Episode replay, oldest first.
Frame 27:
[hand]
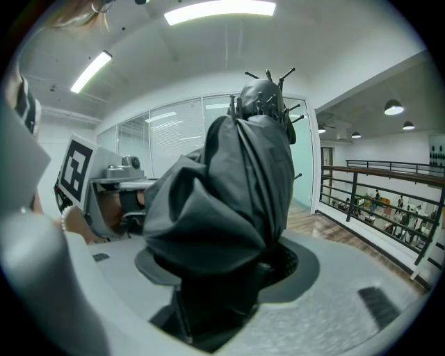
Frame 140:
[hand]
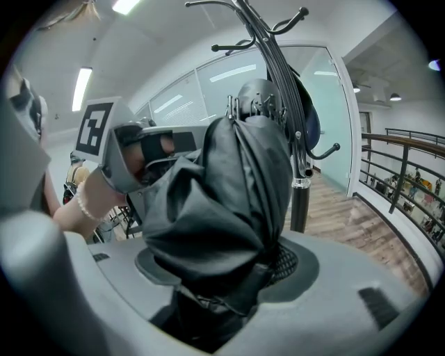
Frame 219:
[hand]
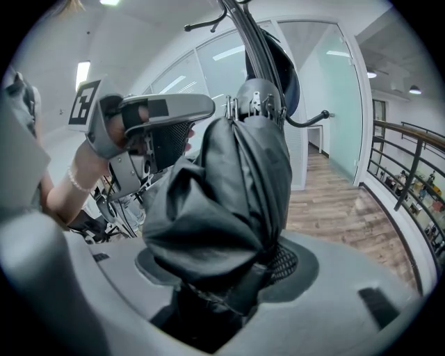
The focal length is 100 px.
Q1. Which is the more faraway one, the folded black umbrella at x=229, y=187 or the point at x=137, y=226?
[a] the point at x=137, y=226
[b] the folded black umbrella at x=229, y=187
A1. a

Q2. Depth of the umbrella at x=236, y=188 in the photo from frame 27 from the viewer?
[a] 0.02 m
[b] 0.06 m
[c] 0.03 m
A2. b

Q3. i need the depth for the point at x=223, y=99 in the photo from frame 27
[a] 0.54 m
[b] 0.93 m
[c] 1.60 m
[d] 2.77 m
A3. c

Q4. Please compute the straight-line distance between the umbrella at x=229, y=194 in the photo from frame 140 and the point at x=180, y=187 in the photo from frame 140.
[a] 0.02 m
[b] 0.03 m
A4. b

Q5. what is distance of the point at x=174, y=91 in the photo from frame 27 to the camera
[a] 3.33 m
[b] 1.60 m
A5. b

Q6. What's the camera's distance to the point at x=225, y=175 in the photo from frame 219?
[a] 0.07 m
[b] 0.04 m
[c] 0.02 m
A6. a

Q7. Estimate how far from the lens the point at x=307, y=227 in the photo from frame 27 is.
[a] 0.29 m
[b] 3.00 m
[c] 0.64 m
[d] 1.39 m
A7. d

